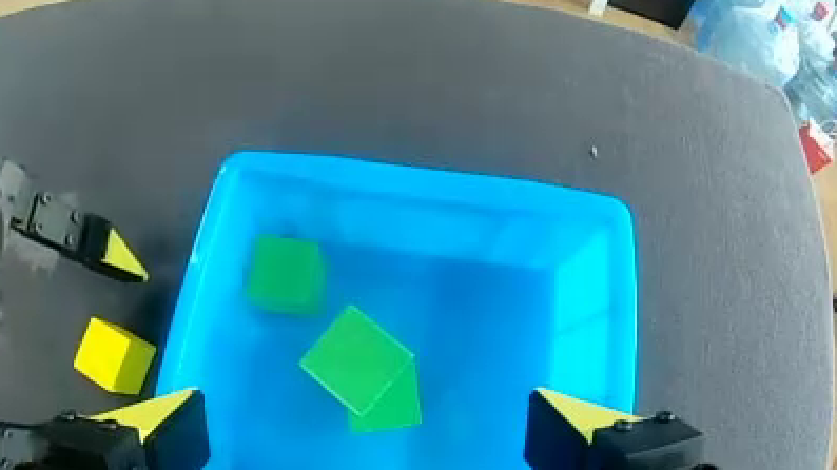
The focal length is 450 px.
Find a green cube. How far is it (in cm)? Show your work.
Position in the image: (287, 281)
Endpoints: (285, 239), (285, 312)
Size in pixels = 312 - 239 = 73 px
Actual size: about 3.5 cm
Depth = focal length * actual size / size in pixels = 450 * 3.5 / 73 = 21.6 cm
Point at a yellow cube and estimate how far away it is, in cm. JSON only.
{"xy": [112, 355], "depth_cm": 18.9}
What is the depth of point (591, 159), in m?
0.247
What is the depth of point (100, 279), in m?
0.236
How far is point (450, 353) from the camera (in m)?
0.207
